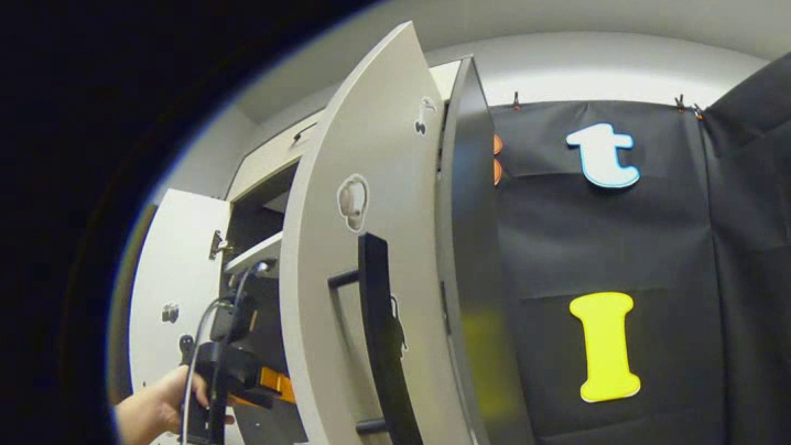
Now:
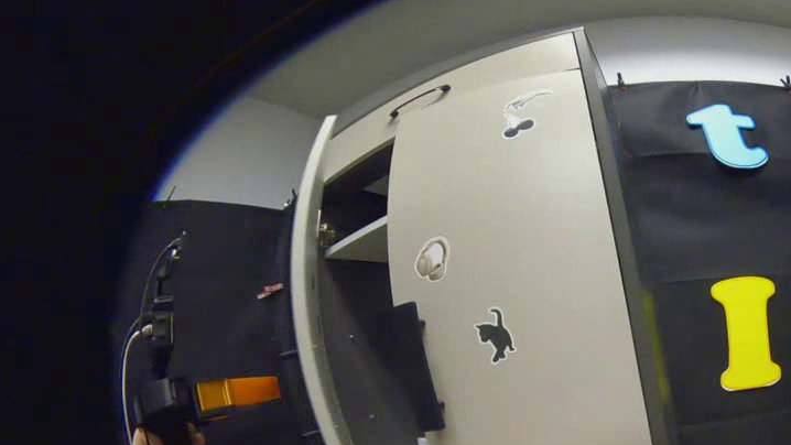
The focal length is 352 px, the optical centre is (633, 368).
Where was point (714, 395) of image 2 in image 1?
[575, 407]
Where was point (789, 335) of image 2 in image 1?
[647, 347]
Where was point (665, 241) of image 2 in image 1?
[530, 260]
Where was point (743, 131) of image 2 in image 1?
[619, 151]
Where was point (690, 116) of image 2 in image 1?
[570, 136]
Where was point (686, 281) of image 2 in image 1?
[546, 297]
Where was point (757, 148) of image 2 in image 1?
[630, 167]
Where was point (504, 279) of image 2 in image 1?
hidden
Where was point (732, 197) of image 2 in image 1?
[599, 216]
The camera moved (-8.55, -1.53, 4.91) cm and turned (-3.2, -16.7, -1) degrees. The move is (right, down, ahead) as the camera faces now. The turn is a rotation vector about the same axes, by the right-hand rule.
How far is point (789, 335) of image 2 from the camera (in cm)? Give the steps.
Same point in image 1: (647, 347)
Lens distortion: too large to triangulate
Estimated depth ≈ 77.2 cm
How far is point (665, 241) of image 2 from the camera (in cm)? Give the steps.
Same point in image 1: (530, 260)
Lens distortion: too large to triangulate
Estimated depth ≈ 72.7 cm
